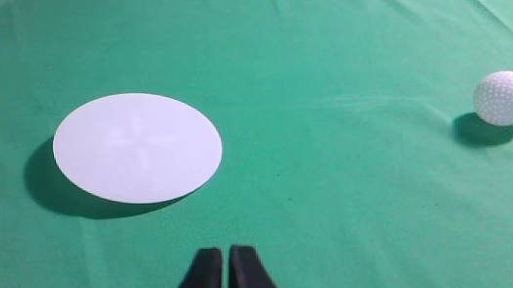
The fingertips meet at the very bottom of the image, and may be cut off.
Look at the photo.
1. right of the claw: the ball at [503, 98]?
yep
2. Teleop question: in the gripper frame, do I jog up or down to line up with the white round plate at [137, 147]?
To aim directly at the white round plate at [137, 147], the end effector must shift, in its own frame, down.
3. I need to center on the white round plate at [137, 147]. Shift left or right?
Horizontally, the white round plate at [137, 147] is offset from the gripper to the left.
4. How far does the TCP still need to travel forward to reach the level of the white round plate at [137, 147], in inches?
Depth-wise, along the approach, the white round plate at [137, 147] lies in front of the fingers by 8.8 inches.
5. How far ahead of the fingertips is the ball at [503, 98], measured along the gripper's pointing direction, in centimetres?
Along the tool axis, the ball at [503, 98] sits beyond the tool tip by 23.8 centimetres.
